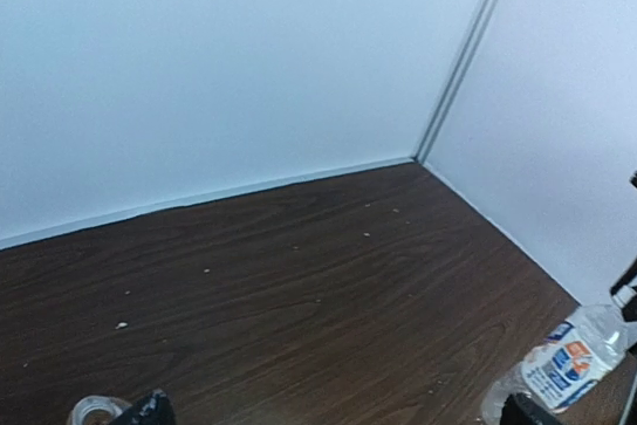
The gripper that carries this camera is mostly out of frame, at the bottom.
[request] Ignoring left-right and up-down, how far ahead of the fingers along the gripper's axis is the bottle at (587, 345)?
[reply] About 154 millimetres, forward only.
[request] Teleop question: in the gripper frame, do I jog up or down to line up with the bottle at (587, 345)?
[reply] It's down in the gripper's frame.
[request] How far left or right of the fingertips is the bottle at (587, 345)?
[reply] For the bottle at (587, 345): 222 millimetres right.
